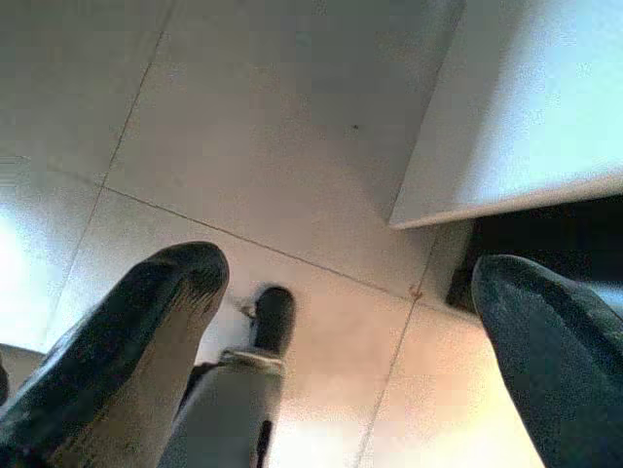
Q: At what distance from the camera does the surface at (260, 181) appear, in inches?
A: about 25.9in
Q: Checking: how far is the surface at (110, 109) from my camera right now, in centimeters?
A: about 65.1cm
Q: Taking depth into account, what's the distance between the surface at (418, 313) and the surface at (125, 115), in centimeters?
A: about 59.1cm
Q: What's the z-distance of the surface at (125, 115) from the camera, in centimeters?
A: about 65.2cm
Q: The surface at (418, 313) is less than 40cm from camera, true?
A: no
